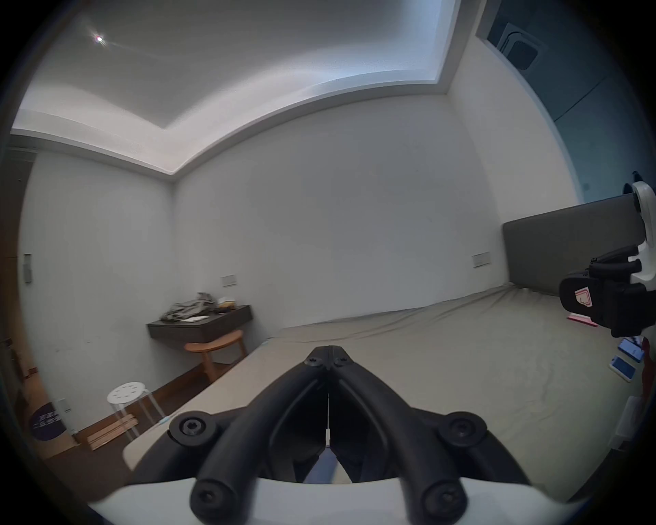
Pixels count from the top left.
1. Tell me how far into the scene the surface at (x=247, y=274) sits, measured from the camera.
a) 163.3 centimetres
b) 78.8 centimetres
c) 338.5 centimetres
a
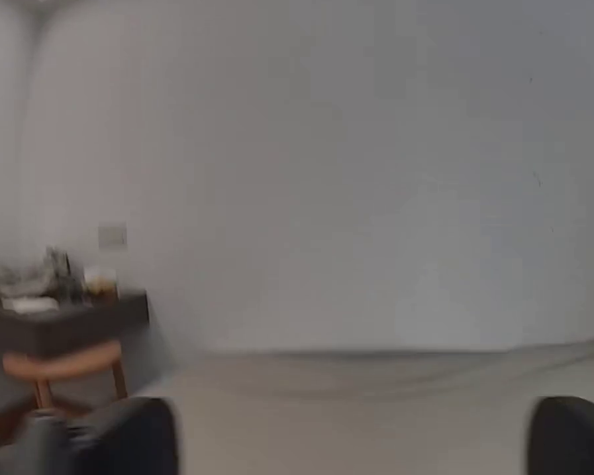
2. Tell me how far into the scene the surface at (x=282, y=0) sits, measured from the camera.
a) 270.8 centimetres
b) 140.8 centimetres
b
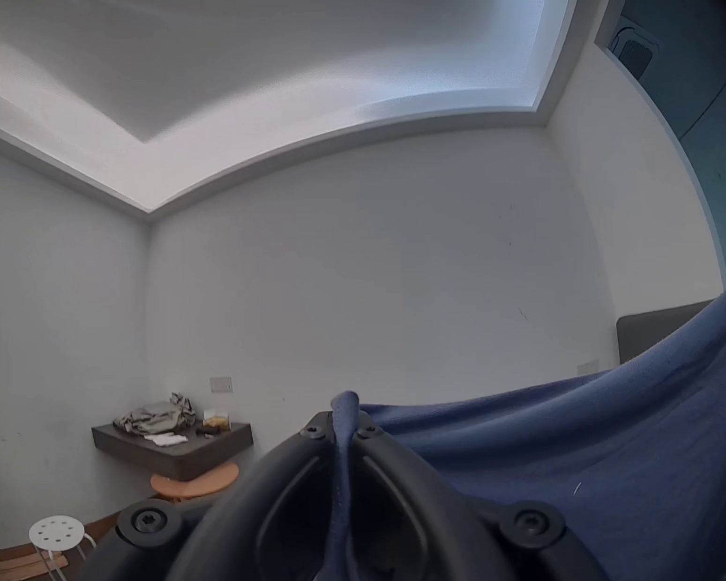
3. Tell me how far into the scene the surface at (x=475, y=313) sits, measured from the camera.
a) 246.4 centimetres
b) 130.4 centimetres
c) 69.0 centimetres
b
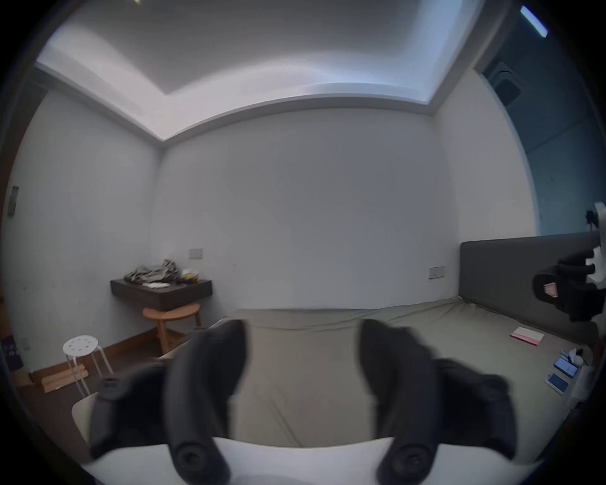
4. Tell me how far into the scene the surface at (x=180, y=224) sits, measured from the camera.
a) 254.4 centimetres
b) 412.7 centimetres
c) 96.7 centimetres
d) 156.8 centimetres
d
